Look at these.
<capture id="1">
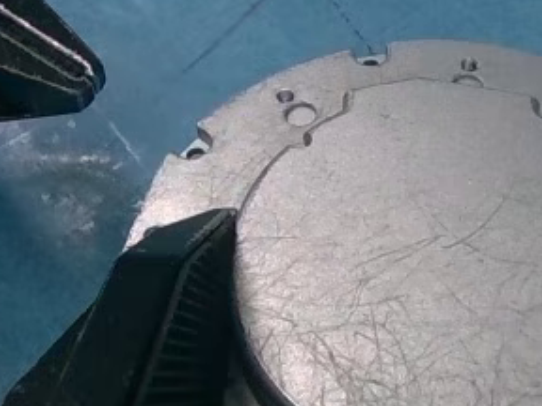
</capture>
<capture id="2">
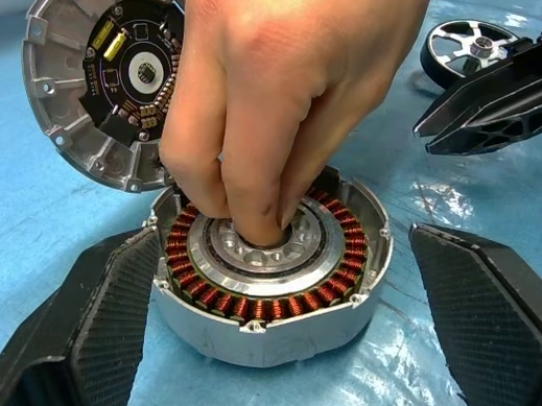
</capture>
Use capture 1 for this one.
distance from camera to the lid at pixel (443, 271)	9.2 centimeters
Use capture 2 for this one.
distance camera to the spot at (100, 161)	13.2 centimeters
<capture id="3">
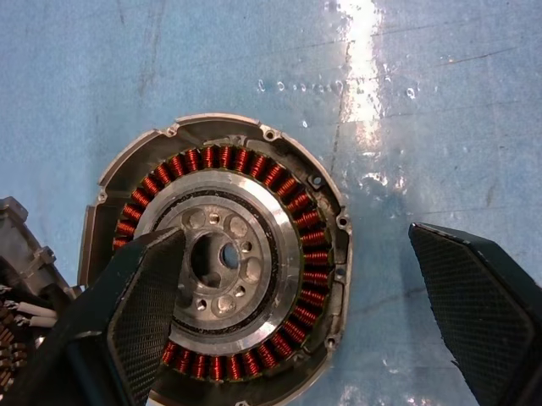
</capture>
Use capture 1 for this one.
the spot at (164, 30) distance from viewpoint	19.1 centimeters
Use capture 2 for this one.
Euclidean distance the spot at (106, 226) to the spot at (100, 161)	5.3 centimeters
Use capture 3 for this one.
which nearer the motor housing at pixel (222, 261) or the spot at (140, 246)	the spot at (140, 246)
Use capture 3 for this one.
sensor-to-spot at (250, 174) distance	10.6 centimeters
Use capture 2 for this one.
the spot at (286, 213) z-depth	13.7 centimeters
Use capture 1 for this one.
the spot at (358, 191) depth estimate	10.2 centimeters
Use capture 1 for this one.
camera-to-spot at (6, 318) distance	14.8 centimeters
